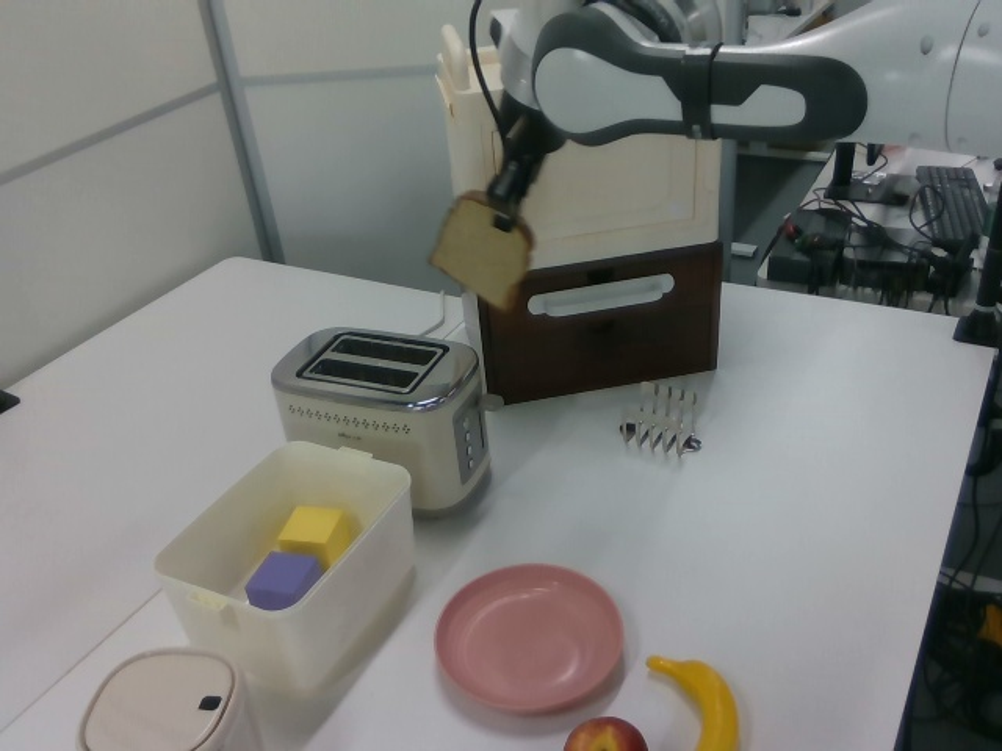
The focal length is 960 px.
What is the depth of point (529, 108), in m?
0.916
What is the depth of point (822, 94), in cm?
64.0
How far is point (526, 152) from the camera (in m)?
0.925
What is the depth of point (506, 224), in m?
1.028
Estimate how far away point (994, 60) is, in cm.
59.7
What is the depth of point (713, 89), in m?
0.675
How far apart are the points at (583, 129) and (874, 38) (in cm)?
21.7
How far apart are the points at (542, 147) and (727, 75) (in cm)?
28.1
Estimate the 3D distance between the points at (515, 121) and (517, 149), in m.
0.030
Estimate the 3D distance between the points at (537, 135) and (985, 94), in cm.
41.1
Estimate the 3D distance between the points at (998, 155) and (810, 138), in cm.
12.1
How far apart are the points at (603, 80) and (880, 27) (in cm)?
19.2
